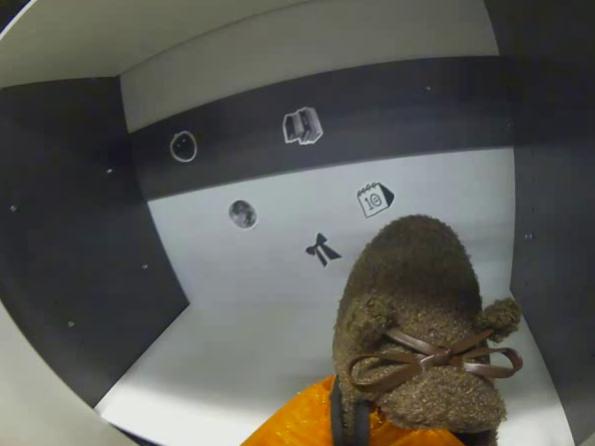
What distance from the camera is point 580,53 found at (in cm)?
10.6

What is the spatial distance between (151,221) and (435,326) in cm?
44.4

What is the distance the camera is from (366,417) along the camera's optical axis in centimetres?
8.7

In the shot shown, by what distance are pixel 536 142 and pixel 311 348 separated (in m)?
0.328

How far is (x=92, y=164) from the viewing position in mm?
348

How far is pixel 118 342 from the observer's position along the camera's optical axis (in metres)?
0.334

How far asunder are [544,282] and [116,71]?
605 millimetres

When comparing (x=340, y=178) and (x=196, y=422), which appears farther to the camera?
(x=340, y=178)

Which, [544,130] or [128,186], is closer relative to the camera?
[544,130]

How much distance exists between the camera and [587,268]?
14.4cm

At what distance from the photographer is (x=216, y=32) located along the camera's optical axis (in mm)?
334

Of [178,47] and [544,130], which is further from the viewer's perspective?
[178,47]

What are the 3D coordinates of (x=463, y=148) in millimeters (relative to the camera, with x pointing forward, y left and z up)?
(306, -177, 97)

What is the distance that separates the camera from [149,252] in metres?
0.438

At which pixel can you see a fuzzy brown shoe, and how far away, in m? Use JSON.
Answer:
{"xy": [419, 317], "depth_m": 0.110}

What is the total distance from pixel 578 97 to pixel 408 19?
22.3cm

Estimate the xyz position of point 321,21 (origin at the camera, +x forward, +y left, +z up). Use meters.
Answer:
(0.298, -0.016, 0.262)

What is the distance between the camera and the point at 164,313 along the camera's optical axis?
17.13 inches
